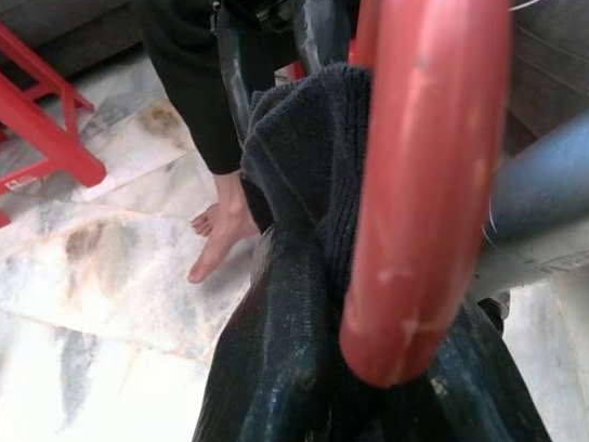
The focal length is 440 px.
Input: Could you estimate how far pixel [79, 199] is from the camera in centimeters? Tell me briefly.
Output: Around 116.9cm.
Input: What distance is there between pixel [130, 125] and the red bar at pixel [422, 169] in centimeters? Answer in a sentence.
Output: It comes to 133.8cm.
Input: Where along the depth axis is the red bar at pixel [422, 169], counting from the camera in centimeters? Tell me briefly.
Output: About 5.3cm.
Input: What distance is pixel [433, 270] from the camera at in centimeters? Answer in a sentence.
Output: It's 5.7cm away.
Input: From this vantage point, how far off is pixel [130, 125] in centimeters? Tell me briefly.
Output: Approximately 126.8cm.
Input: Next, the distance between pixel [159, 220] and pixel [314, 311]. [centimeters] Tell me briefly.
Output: 107.3cm or so.
